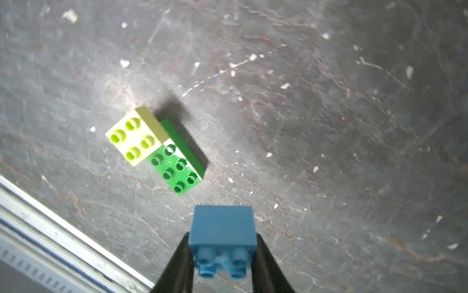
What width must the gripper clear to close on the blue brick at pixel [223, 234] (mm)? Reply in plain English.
The blue brick at pixel [223, 234] is roughly 32mm across.
